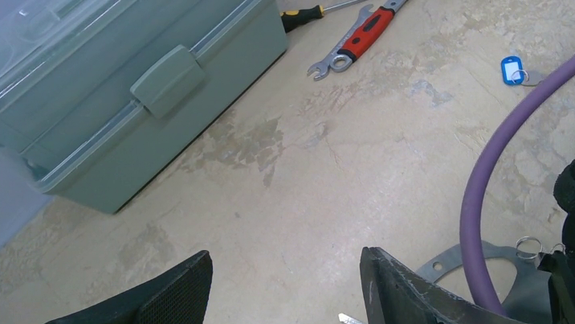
**How far to the left or right of where the gripper is pointing is the toolbox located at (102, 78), in centimeters?**
left: 24.2 centimetres

**Measured only along the gripper's pointing direction, how far away from the fingertips is the toolbox, in centimeters?**
30.0 centimetres

**State the distance between the gripper fingertips and the wrench located at (320, 67). Measure in centimeters.**
44.3 centimetres

**How far must the fingertips go to be at the blue tag, in centimeters?**
42.8 centimetres

